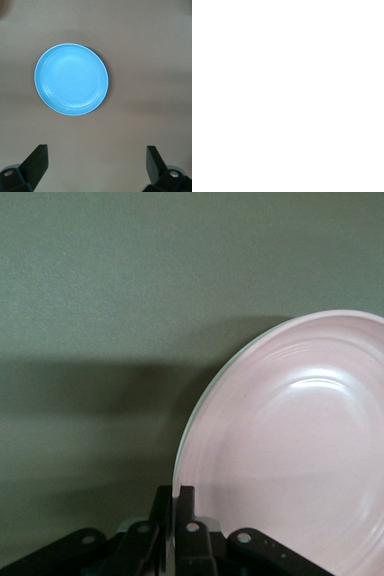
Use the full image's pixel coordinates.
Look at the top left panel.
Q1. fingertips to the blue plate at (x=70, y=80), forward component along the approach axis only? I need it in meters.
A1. 0.311 m

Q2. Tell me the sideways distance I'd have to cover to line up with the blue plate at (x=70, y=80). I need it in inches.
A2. left by 3.7 in

